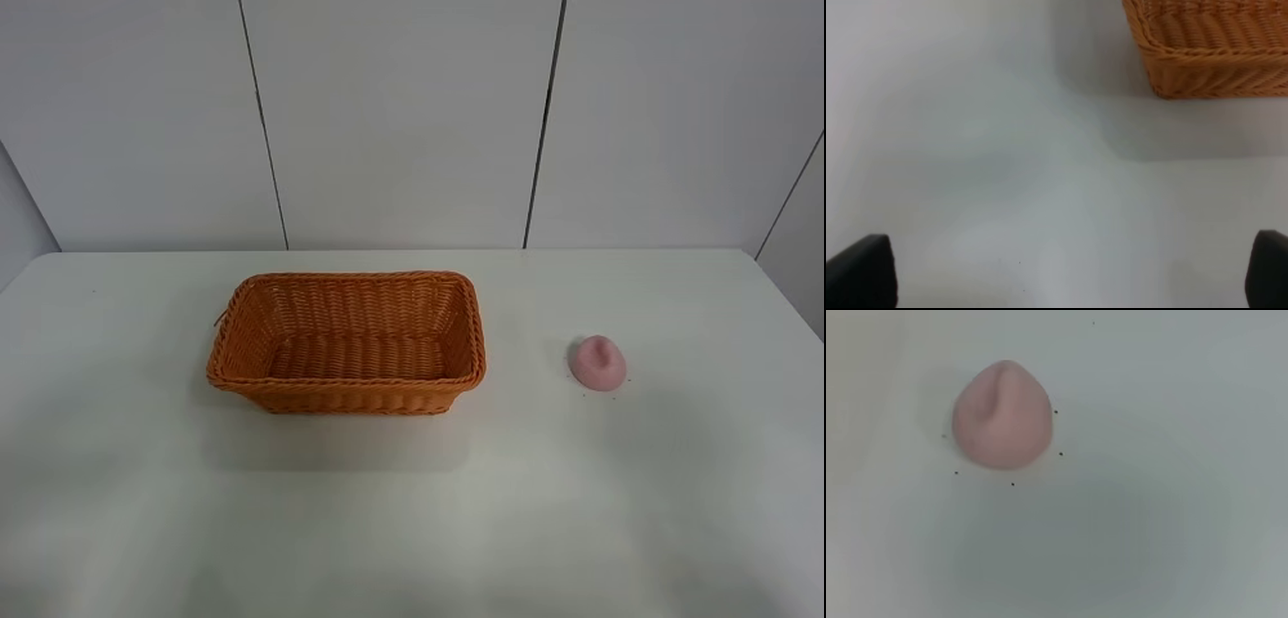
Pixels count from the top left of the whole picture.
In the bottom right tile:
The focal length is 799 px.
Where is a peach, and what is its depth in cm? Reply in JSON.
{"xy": [1003, 414], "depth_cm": 47.9}
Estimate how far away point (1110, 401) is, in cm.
54.0
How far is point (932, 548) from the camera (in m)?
0.455
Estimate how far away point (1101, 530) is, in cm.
46.9
